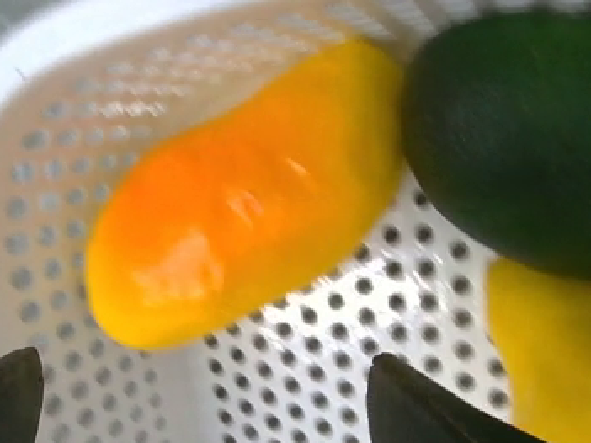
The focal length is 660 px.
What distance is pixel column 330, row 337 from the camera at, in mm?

243 millimetres

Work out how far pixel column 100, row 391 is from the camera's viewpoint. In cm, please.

23.0 centimetres

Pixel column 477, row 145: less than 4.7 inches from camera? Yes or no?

no

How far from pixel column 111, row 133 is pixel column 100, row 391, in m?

0.093 metres

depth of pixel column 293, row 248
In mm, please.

183 millimetres

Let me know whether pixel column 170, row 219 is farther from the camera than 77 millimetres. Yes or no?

yes

